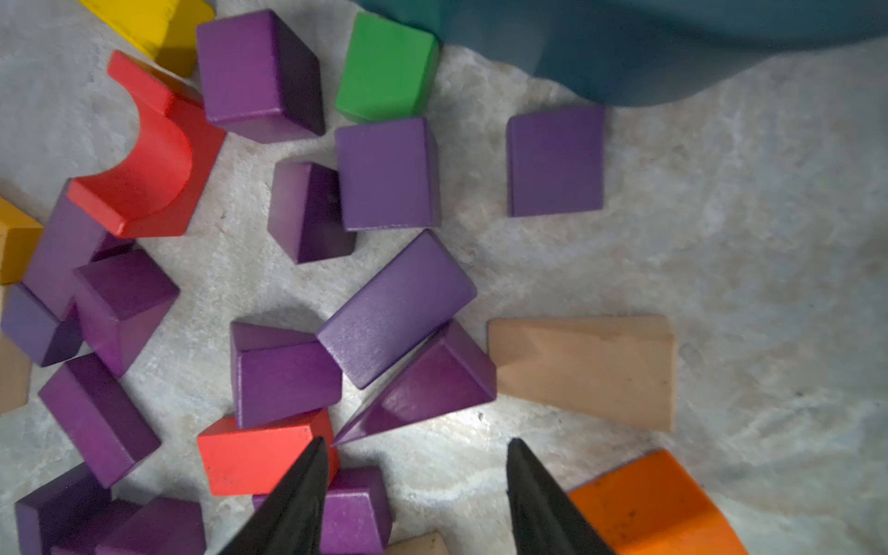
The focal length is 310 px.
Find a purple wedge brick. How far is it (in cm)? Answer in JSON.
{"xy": [423, 384], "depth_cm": 11.2}
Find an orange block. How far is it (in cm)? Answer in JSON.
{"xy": [647, 503], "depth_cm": 10.8}
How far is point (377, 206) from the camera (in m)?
0.103
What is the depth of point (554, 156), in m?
0.103
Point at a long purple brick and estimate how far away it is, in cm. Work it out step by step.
Pixel: (396, 306)
Opposite edges: (333, 358), (455, 260)
Span in the image = √((455 - 333)² + (358 - 260)²) = 156 px
True span ≈ 5.9 cm
Distance = focal length × true span / span in the image = 310 × 5.9 / 156 = 11.7 cm
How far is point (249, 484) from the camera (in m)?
0.141
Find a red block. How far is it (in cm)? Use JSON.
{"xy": [254, 456], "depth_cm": 13.8}
